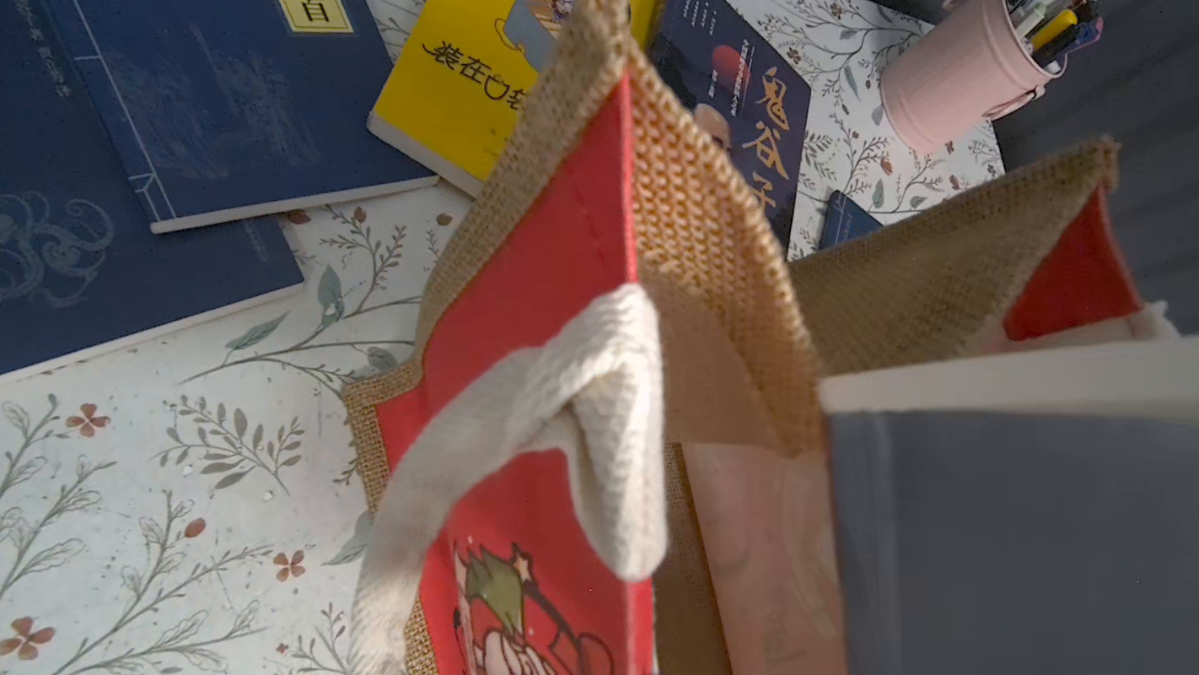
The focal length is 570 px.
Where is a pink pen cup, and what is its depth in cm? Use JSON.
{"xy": [965, 78], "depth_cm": 48.4}
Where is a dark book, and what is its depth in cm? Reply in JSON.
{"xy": [740, 88], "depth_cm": 41.7}
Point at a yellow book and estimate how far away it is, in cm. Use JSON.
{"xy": [481, 45], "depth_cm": 32.3}
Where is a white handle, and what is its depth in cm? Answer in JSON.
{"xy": [572, 394], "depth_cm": 7.9}
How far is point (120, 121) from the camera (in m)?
0.23
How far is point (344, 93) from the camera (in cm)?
28.5
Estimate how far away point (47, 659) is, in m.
0.21
